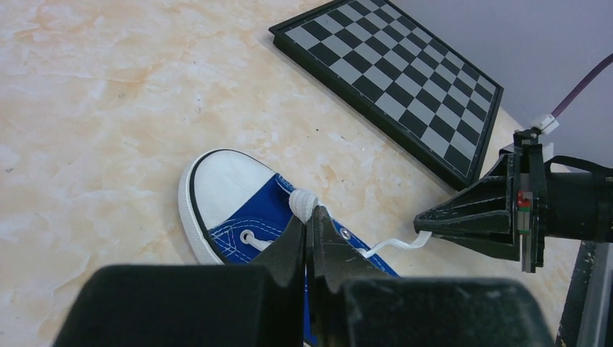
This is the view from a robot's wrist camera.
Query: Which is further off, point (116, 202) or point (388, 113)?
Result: point (388, 113)
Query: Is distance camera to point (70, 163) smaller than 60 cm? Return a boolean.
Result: true
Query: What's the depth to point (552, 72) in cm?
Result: approximately 54.0 cm
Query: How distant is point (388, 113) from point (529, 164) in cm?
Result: approximately 16.2 cm
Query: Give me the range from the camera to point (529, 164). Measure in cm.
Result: approximately 27.5 cm
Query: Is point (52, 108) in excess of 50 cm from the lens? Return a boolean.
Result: false
